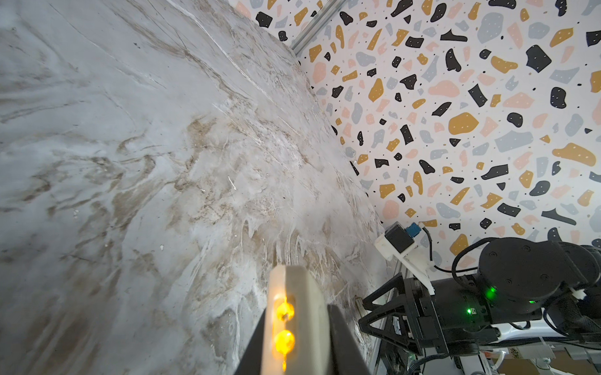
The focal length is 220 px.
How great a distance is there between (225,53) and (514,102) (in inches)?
27.03

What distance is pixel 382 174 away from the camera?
0.719 m

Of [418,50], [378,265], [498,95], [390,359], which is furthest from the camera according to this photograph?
[418,50]

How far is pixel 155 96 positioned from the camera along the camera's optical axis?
0.244m

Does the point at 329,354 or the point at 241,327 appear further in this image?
the point at 241,327

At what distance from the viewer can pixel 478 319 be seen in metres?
0.263

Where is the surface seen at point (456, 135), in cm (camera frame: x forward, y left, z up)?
(62.0, -43.6, 13.5)

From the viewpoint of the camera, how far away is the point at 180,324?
168 millimetres

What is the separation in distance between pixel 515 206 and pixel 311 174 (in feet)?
1.851

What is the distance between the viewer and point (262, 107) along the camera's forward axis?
417 mm

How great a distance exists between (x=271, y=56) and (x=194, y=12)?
21.9cm

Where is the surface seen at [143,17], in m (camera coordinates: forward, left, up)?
(0.283, 0.199, 0.200)

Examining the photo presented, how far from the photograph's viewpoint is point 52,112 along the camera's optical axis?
0.167m

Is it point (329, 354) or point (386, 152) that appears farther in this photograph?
point (386, 152)

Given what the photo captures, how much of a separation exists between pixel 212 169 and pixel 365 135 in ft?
1.908

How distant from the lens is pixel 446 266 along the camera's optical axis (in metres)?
0.673

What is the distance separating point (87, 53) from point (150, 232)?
171 millimetres

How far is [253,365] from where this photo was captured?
61mm

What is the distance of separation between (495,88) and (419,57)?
20.3cm

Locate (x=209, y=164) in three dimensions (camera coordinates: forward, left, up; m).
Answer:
(0.260, 0.108, 0.025)

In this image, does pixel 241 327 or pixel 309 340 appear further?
pixel 241 327

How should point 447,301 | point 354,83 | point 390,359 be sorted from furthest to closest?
1. point 354,83
2. point 390,359
3. point 447,301

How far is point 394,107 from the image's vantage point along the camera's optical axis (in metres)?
0.679
